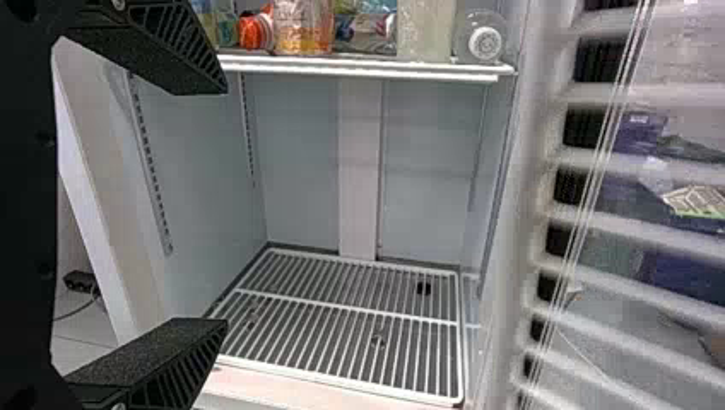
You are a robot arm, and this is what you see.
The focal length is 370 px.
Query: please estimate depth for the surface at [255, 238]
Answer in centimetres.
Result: It's 86.2cm away.
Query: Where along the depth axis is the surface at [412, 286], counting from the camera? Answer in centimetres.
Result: The surface at [412, 286] sits about 79.6cm away.
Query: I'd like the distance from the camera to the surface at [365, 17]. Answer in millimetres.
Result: About 592mm.
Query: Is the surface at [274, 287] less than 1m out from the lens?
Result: Yes.
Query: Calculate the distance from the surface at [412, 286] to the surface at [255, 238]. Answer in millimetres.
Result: I'd say 376mm.
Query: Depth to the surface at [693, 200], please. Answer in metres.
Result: About 0.212m.
